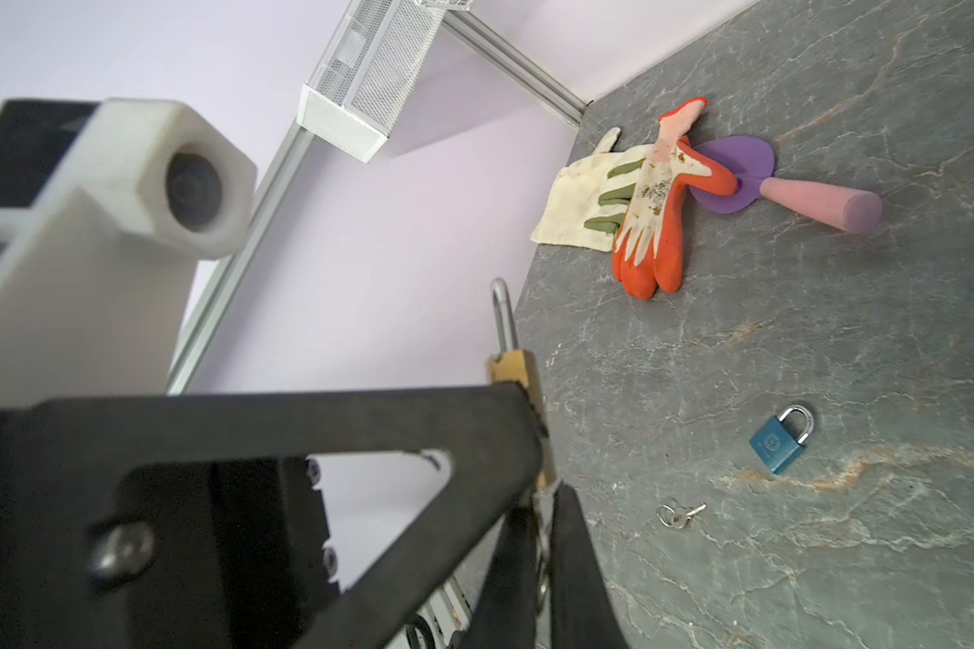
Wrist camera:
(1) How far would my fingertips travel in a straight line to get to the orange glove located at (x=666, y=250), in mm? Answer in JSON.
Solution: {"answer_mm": 357}
